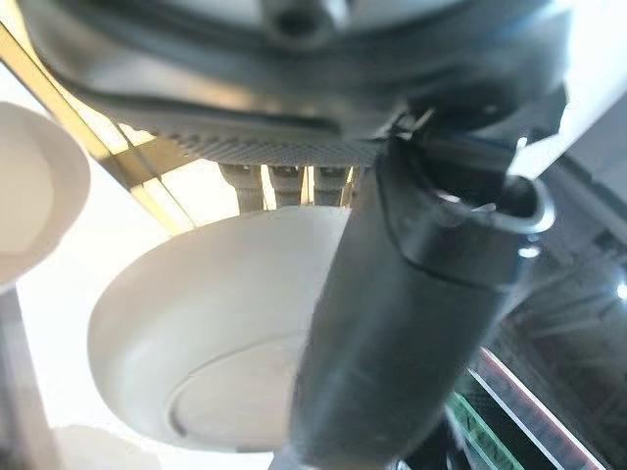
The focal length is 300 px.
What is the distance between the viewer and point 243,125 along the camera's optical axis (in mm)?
64

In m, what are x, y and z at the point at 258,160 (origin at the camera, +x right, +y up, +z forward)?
(-0.018, 0.023, 0.079)

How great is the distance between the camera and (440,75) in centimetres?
5.3

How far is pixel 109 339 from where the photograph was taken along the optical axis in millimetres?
112

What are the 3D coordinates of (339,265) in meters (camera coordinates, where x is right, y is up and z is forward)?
(0.003, -0.004, 0.071)

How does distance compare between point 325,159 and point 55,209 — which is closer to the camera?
point 325,159

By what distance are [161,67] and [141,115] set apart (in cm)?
1.4

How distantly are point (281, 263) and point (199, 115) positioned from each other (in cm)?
5.6

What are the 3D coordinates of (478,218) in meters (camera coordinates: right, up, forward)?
(0.024, 0.005, 0.047)

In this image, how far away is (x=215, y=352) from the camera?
11.1 cm

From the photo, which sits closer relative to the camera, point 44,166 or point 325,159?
point 325,159

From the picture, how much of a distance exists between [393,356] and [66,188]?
274 mm

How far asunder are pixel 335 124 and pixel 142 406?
0.141 metres

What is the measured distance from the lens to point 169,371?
116 millimetres

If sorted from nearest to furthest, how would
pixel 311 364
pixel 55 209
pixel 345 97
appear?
pixel 345 97
pixel 311 364
pixel 55 209

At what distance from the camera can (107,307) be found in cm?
11.5

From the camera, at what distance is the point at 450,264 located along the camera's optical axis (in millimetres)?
51

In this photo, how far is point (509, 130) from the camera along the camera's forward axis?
59 mm

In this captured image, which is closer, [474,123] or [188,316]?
[474,123]

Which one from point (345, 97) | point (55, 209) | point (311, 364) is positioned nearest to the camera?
point (345, 97)

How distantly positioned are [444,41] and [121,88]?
58 mm

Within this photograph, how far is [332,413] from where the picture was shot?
79mm

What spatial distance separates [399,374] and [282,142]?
59mm
